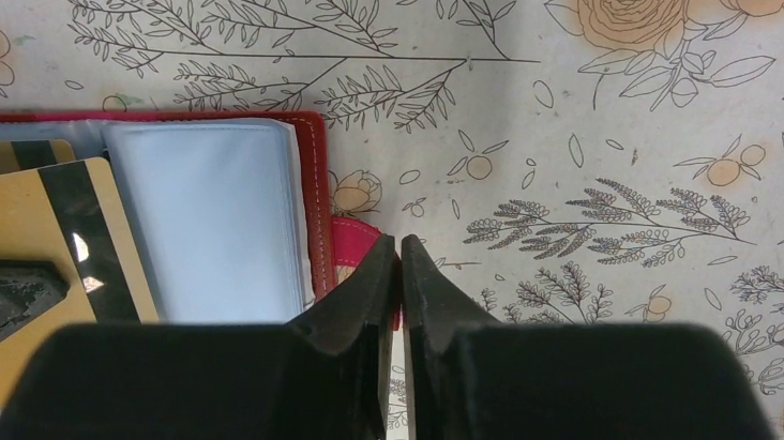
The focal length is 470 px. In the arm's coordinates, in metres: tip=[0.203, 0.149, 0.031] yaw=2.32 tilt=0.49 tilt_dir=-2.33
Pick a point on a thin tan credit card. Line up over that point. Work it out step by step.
Thin tan credit card: at (44, 214)
Where the gripper would land: (401, 207)
Error right in the image ~ -0.119 m
Error up in the image ~ 0.008 m
Image right, in the arm's axes = (cos(yaw), sin(yaw)) = (cos(2.32), sin(2.32)) = (-0.681, 0.732)
Image up, in the arm's axes = (-sin(yaw), cos(yaw)) = (-0.732, -0.681)
Move = error right * image right + error up * image up = -0.119 * (-0.681, 0.732) + 0.008 * (-0.732, -0.681) = (0.075, -0.093) m
Target = tip + move = (0.203, 0.149) + (0.075, -0.093) = (0.278, 0.056) m
Length of the move = sqrt(0.075**2 + (-0.093)**2) = 0.119 m
Lined up before moving (within 0.02 m)? 0.119 >= 0.02, so no
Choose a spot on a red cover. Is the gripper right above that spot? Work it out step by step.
Red cover: at (306, 121)
Where the gripper would land: (401, 207)
Error right in the image ~ -0.033 m
Error up in the image ~ 0.035 m
Image right, in the arm's axes = (cos(yaw), sin(yaw)) = (cos(2.32), sin(2.32)) = (-0.681, 0.732)
Image up, in the arm's axes = (-sin(yaw), cos(yaw)) = (-0.732, -0.681)
Move = error right * image right + error up * image up = -0.033 * (-0.681, 0.732) + 0.035 * (-0.732, -0.681) = (-0.003, -0.048) m
Target = tip + move = (0.203, 0.149) + (-0.003, -0.048) = (0.200, 0.101) m
Length of the move = sqrt((-0.003)**2 + (-0.048)**2) = 0.048 m
Lined up (within 0.02 m)? 0.048 >= 0.02, so no
